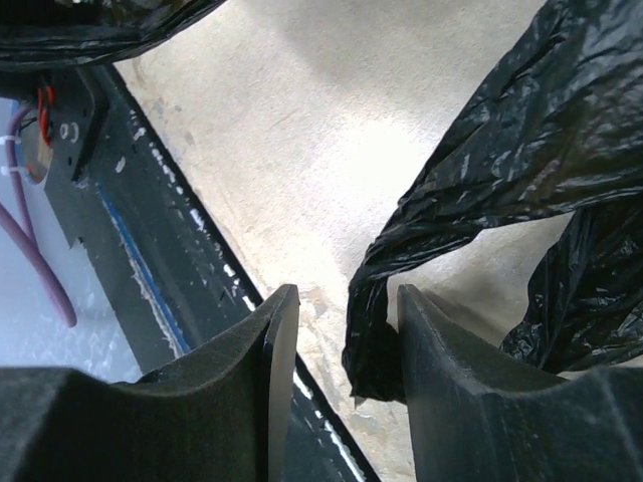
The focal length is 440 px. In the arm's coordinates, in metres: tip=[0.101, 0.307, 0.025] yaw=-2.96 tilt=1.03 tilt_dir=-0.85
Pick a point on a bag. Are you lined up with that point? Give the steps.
Bag: pixel (617, 110)
Where the gripper would land if lowered straight down: (375, 287)
Error right in the picture ~ 0.083 m
Error up in the picture ~ 0.044 m
Picture right, in the arm's axes = (cos(yaw), sin(yaw)) = (cos(-2.96), sin(-2.96)) = (-0.984, -0.181)
Picture up, in the arm's axes = (-sin(yaw), cos(yaw)) = (0.181, -0.984)
Move = error right * picture right + error up * picture up = 0.083 * (-0.984, -0.181) + 0.044 * (0.181, -0.984) = (-0.074, -0.058) m
Goal = tip + move = (0.101, 0.307) + (-0.074, -0.058) = (0.027, 0.249) m
Length of the move = sqrt((-0.074)**2 + (-0.058)**2) = 0.094 m
Lined up (within 0.02 m)? 0.094 >= 0.02, so no
